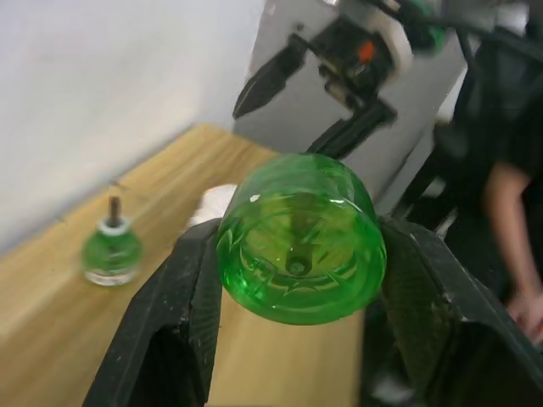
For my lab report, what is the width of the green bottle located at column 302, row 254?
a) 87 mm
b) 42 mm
b)
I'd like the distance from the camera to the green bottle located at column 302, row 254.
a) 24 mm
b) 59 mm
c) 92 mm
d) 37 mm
c)
